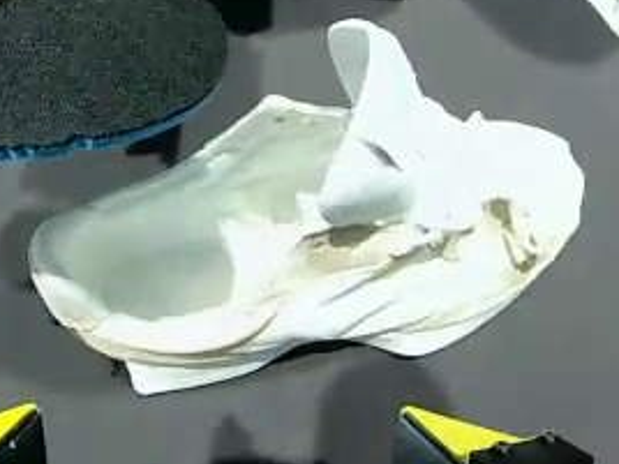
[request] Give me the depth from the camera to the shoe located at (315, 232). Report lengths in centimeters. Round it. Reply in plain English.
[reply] The distance between the lens and the shoe located at (315, 232) is 17 centimeters.
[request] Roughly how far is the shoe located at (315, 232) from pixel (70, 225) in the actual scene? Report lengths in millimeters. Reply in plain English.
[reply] The real-world distance between the shoe located at (315, 232) and pixel (70, 225) is approximately 100 millimeters.
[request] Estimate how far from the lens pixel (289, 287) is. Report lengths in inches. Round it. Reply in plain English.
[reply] Pixel (289, 287) appears at a camera distance of 7 inches.
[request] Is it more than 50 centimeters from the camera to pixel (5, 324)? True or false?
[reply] False
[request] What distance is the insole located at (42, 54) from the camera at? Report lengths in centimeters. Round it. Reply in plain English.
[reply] The depth of the insole located at (42, 54) is 10 centimeters.
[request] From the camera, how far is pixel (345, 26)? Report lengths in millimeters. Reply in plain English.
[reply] Measured from the camera, pixel (345, 26) is 148 millimeters away.
